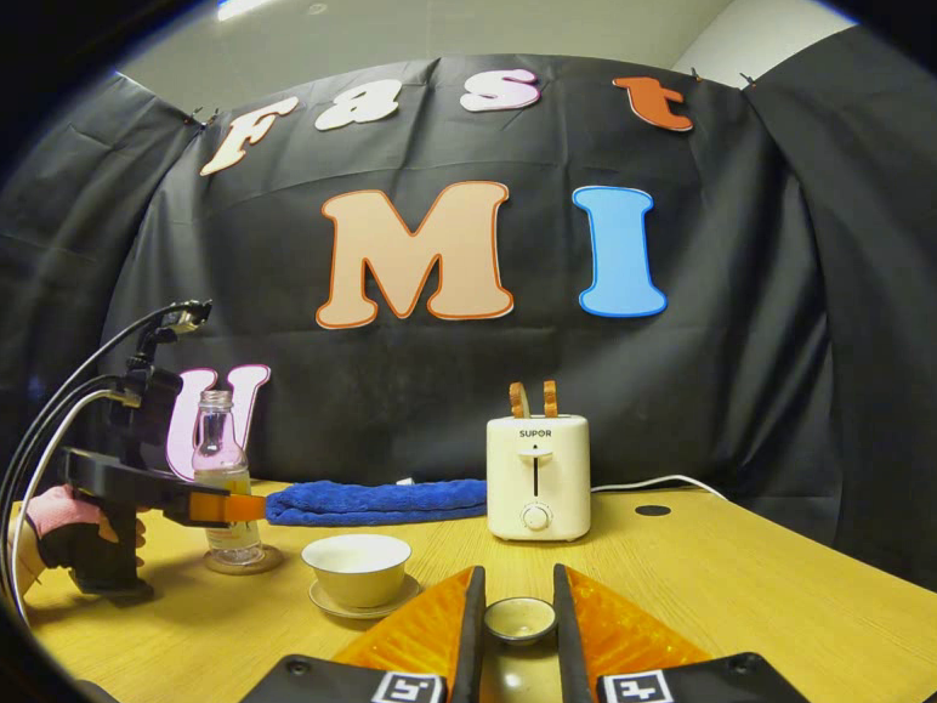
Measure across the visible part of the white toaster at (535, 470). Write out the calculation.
True size ≈ 12.5 cm
Edge pixels: (487, 470), (589, 470)
Apparent size = 589 - 487 = 102 px
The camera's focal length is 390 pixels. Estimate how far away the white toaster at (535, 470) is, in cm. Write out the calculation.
Depth = focal length * true size / apparent size = 390 * 12.5 / 102 = 47.8 cm
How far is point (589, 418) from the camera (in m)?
0.694
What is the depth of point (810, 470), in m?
0.588
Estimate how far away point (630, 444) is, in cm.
68.6
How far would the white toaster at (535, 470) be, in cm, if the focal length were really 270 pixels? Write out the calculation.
Depth = focal length * true size / apparent size = 270 * 12.5 / 102 = 33.1 cm
